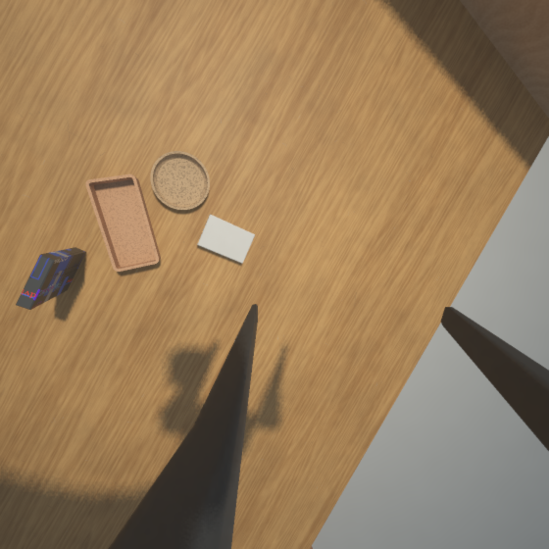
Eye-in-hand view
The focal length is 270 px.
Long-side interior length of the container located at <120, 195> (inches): 3 inches
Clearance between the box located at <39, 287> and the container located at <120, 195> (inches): 1 inch
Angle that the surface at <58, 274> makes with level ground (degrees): 90 deg
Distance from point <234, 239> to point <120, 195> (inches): 5 inches
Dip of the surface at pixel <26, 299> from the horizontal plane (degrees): 1 deg
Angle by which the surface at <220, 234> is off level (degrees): 0 deg
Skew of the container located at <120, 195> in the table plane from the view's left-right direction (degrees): 79 deg
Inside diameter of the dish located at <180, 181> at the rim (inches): 2 inches
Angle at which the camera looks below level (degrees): 71 deg
